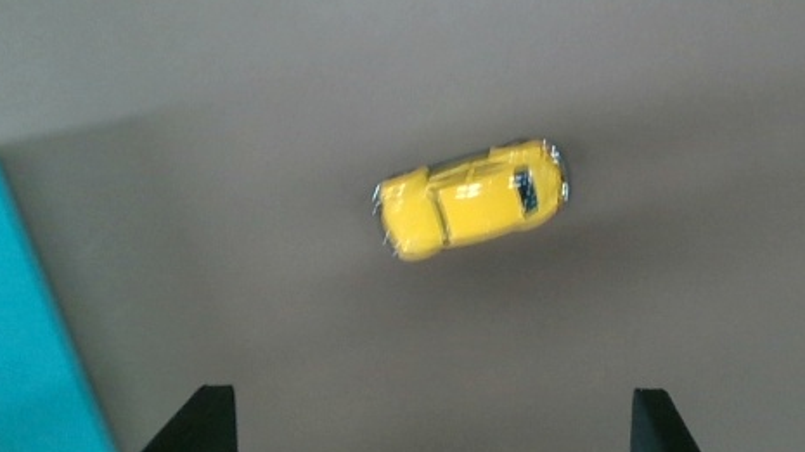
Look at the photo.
how far in front of the tool tip is the yellow beetle car seen at column 476, row 198, along the approach
A rough figure will do. Answer: 8in
